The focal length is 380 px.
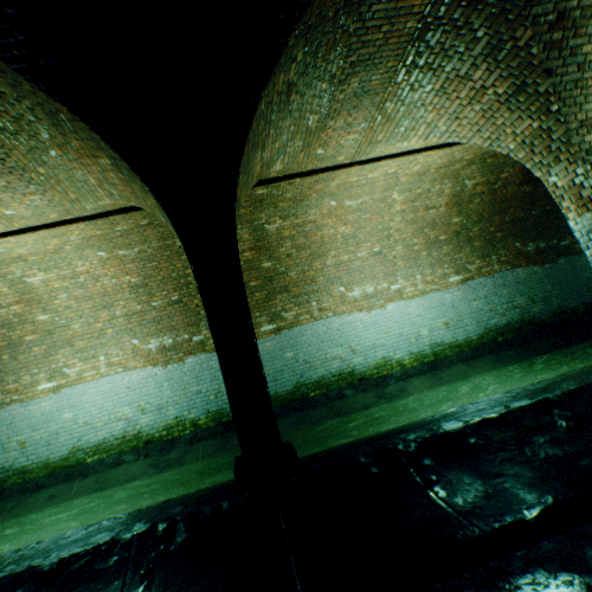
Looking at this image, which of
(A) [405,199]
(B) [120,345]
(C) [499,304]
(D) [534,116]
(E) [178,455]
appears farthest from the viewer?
(C) [499,304]

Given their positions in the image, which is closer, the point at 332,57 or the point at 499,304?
the point at 332,57

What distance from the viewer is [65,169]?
15.8ft

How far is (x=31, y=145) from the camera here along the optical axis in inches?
170

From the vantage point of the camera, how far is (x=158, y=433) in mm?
8227

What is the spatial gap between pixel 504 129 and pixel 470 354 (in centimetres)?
566

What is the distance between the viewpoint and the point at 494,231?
10.2 meters

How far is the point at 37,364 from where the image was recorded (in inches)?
319

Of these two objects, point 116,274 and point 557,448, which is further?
point 116,274

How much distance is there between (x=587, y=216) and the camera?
504cm

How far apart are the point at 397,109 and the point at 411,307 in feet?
16.7

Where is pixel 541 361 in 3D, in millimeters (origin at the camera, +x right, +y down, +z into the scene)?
(5344, 1435, 8456)

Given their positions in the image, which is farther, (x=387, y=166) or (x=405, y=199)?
(x=405, y=199)

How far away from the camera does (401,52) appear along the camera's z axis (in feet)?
15.7

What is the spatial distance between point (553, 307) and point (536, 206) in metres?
2.70

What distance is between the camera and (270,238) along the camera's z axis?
8.63 meters

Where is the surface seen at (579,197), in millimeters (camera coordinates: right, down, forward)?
(3689, -1287, 5067)

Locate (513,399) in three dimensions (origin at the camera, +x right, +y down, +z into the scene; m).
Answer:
(2.43, 1.16, 4.35)

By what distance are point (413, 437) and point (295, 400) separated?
510 centimetres

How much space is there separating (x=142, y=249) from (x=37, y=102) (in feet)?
14.5

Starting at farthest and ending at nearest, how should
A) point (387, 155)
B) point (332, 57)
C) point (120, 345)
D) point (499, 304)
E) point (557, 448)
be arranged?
point (499, 304), point (120, 345), point (387, 155), point (332, 57), point (557, 448)

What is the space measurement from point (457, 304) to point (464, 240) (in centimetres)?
170

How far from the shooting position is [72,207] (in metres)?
5.95
